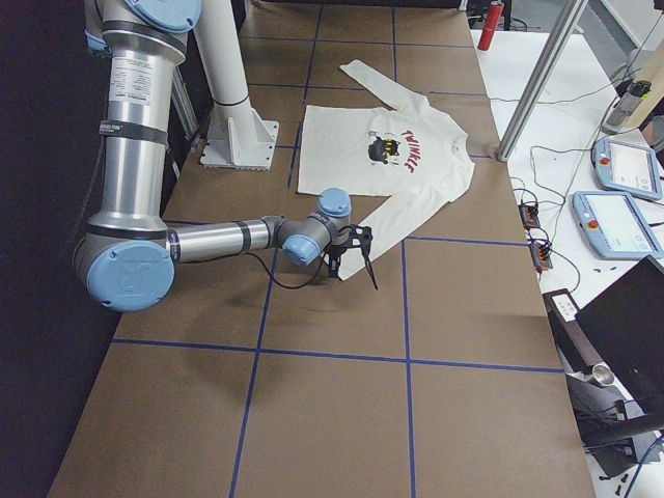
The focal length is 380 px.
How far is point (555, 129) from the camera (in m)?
1.710
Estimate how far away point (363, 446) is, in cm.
89.0
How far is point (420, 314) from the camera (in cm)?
108.4
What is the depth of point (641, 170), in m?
1.534
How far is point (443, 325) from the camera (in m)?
1.063
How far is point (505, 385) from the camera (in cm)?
97.1
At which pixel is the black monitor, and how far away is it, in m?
(626, 322), 0.862 m
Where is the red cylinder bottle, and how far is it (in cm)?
(493, 16), 194.8 cm
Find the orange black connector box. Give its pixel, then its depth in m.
(528, 213), 1.380 m
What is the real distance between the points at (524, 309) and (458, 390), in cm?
31.8
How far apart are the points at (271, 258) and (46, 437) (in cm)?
69.0
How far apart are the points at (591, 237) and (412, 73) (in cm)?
103.6
